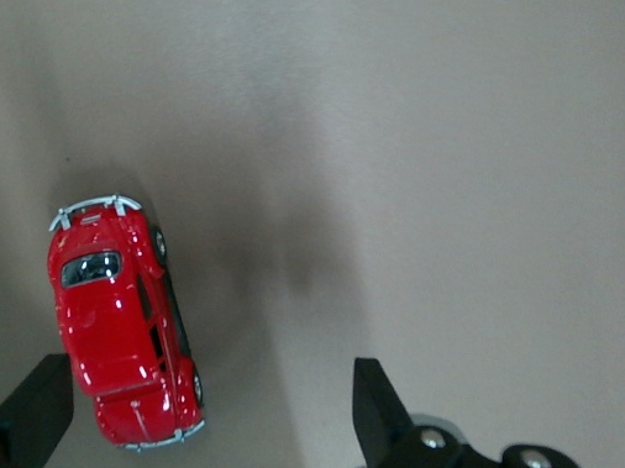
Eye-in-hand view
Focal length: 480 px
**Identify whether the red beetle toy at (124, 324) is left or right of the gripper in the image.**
Left.

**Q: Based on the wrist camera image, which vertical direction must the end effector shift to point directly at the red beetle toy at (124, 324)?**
Up.

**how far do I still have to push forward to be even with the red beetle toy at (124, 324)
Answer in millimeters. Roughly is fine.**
13 millimetres.

